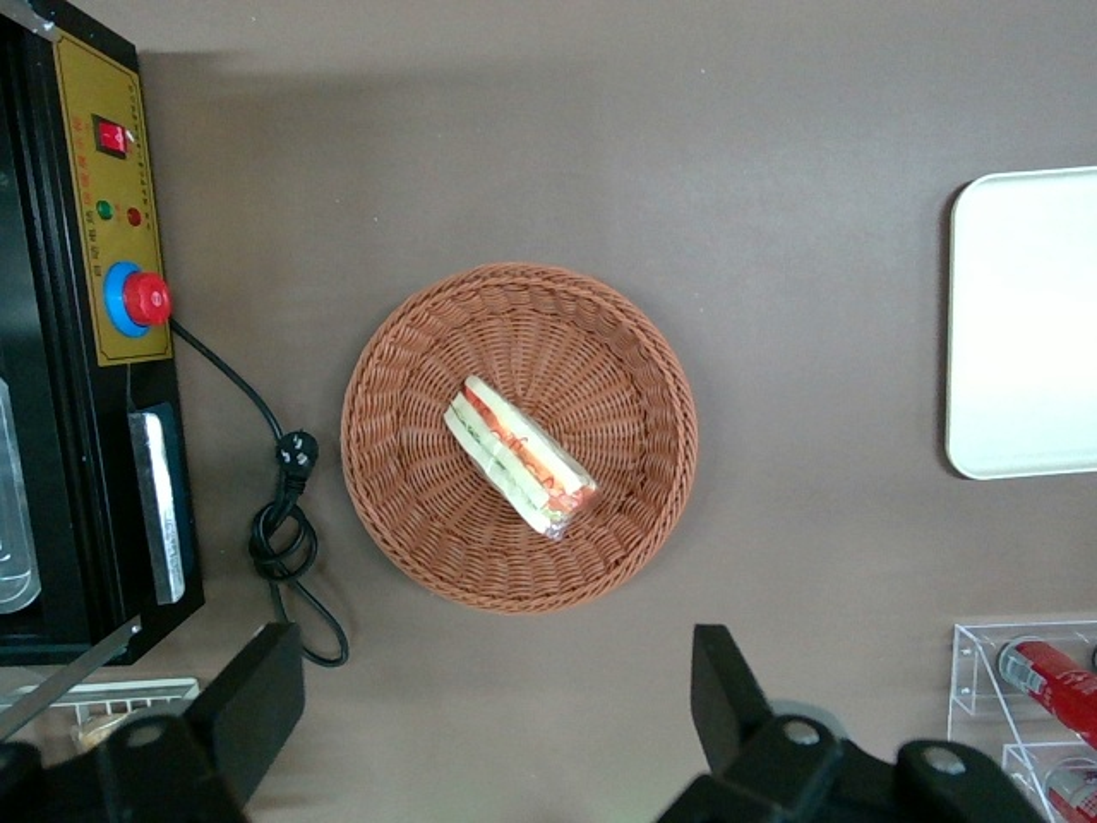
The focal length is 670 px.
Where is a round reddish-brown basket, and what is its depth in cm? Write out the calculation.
Position in the image: (403, 499)
Edges: (341, 438), (696, 438)
Size in the image = 696 − 341 = 355 px
True size ≈ 29.0 cm
Depth = focal length × true size ÷ size in the image = 670 × 29.0 ÷ 355 = 54.7 cm
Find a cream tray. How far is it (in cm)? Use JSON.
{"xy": [1029, 326], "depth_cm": 58.3}
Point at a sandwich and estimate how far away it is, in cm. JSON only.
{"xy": [520, 458], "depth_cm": 50.4}
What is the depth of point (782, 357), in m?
0.590
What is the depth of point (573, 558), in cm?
59.0
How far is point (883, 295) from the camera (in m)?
0.580
